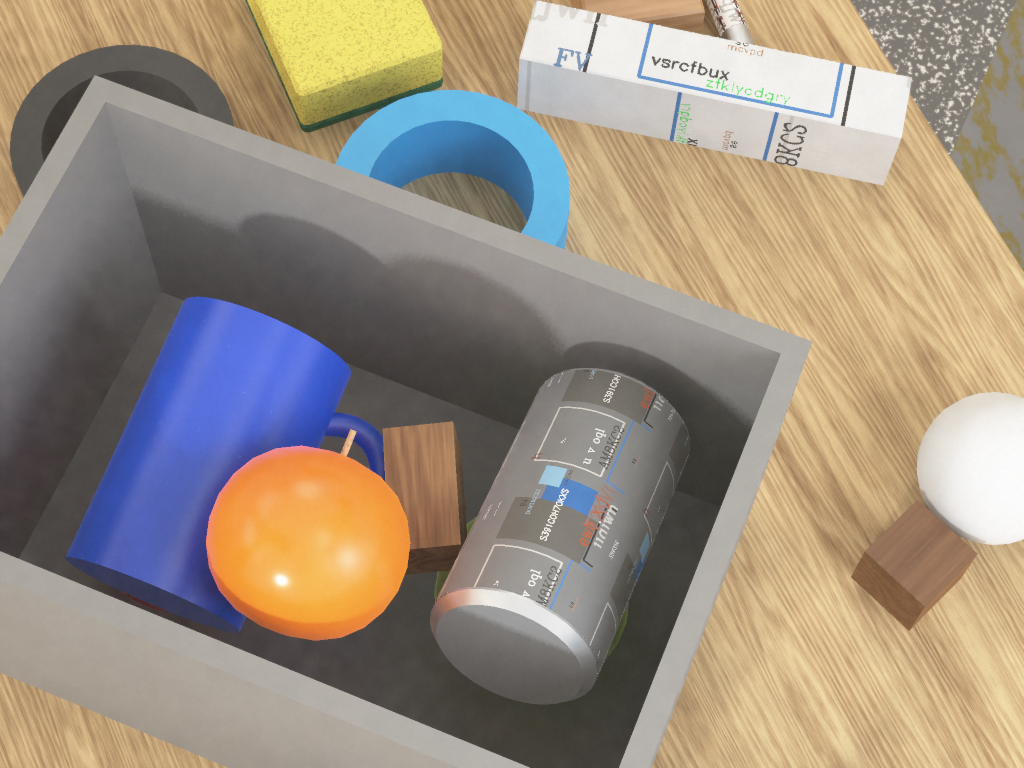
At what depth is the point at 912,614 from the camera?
35.03 inches

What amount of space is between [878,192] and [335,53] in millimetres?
269

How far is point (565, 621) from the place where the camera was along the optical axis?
73.6 centimetres

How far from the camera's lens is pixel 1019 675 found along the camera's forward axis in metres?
0.90

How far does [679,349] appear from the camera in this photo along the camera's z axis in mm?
801

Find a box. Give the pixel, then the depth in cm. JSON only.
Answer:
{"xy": [712, 92], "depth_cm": 96.2}

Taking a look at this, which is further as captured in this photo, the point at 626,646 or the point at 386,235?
the point at 626,646

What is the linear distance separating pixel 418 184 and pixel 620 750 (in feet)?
0.95

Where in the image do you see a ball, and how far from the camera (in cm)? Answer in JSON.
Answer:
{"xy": [976, 468], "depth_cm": 87.2}

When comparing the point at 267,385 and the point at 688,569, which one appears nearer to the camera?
the point at 267,385

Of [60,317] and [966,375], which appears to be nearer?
[60,317]

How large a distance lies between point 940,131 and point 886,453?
113.3 centimetres

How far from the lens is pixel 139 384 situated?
0.94 metres

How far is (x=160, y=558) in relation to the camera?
0.77m

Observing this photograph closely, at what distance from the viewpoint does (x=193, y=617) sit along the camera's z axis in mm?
819

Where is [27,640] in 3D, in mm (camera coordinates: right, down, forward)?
(-189, 100, 804)

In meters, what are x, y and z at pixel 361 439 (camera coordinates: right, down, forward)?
(-0.060, 0.022, 0.826)

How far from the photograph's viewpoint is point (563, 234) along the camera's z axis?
935 mm

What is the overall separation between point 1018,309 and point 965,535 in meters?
0.13
